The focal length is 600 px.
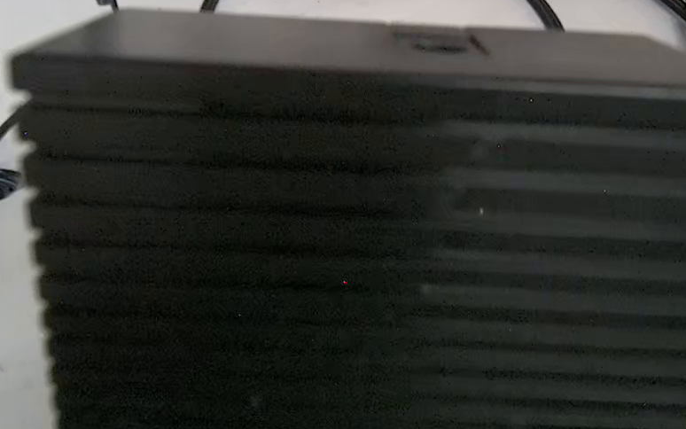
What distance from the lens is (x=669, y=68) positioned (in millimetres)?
54

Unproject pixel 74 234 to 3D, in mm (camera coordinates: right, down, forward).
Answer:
(-24, 1, 54)

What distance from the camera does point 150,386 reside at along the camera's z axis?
2.42 inches

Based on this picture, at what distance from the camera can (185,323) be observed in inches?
2.29

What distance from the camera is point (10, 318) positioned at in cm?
20.8

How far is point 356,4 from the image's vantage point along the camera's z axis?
297 millimetres

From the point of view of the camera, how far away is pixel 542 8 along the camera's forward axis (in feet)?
0.982

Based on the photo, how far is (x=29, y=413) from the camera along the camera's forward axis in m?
0.194

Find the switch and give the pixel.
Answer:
(388, 268)

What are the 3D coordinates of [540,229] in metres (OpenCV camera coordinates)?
(0.018, 0.001, 0.054)

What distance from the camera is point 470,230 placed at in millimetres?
54
